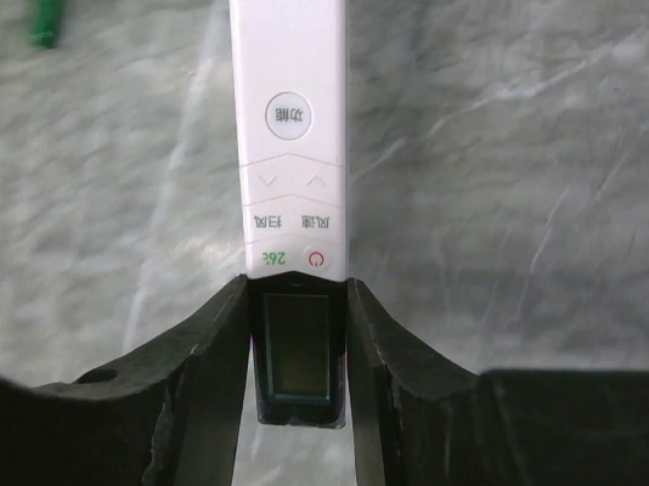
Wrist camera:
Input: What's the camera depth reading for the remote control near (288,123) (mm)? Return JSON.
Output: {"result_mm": 123}
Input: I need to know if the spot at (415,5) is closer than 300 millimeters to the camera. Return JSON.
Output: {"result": true}
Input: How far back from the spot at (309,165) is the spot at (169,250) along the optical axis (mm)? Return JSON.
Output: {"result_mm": 83}
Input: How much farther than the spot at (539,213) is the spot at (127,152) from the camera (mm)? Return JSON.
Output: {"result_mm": 43}
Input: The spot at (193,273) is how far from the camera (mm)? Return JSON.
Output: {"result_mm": 209}
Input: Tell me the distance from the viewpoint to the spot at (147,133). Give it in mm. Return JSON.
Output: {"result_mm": 199}
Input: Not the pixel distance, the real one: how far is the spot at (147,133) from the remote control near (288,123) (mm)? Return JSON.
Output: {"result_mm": 101}
